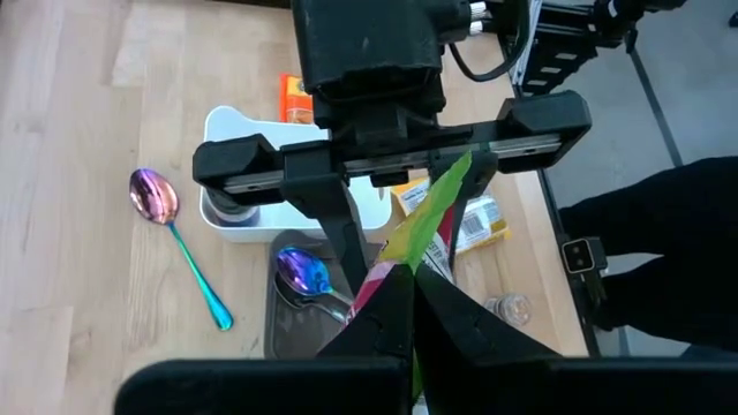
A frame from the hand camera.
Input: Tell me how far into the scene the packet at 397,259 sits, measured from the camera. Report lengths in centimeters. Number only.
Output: 11.0
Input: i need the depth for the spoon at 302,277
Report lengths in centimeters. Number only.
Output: 40.3
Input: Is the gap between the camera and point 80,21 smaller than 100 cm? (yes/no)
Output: Yes
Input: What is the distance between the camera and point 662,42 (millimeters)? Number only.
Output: 2363
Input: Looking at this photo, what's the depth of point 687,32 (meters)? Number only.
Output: 2.471
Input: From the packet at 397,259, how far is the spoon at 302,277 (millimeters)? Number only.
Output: 310
